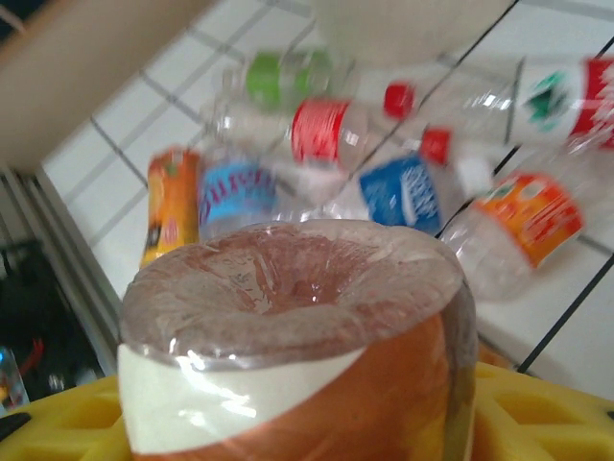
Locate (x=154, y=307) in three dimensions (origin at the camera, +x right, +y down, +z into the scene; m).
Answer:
(-0.024, 0.012, 0.059)

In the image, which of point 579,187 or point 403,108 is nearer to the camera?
point 579,187

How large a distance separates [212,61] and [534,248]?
0.461 meters

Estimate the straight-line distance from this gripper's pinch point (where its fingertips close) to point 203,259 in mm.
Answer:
39

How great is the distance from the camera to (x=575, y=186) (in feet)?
0.915

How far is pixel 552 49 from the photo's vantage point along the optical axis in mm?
338

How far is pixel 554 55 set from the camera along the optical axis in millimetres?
335

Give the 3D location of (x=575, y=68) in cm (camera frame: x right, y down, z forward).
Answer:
(17.9, -11.1, 25.1)

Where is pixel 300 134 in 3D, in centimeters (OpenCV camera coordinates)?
(-0.5, -8.4, 32.1)

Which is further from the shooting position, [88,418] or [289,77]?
[289,77]

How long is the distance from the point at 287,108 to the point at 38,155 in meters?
0.476

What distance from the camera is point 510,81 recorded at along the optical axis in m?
0.269

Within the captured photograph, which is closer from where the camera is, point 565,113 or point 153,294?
point 153,294

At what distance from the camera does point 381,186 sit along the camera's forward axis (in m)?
0.262

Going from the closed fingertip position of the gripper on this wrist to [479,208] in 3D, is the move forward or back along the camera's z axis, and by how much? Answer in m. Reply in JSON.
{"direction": "forward", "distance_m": 0.154}

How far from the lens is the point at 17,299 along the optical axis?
0.379 m

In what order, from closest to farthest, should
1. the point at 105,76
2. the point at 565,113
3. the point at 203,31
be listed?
the point at 565,113 → the point at 203,31 → the point at 105,76

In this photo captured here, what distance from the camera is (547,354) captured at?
241 mm

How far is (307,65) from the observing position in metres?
0.355

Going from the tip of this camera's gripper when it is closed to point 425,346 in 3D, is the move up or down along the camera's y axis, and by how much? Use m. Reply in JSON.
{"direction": "up", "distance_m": 0.019}

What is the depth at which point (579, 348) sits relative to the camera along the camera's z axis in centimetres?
23.6

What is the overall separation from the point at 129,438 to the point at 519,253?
0.779ft

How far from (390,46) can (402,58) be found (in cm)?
1.8

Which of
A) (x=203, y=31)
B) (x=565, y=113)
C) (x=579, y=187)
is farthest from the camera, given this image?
(x=203, y=31)

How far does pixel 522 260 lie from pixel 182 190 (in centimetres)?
27.6

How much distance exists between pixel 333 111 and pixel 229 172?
98mm

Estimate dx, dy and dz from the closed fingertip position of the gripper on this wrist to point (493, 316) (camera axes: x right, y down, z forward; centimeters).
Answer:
(12.7, 2.2, 16.8)
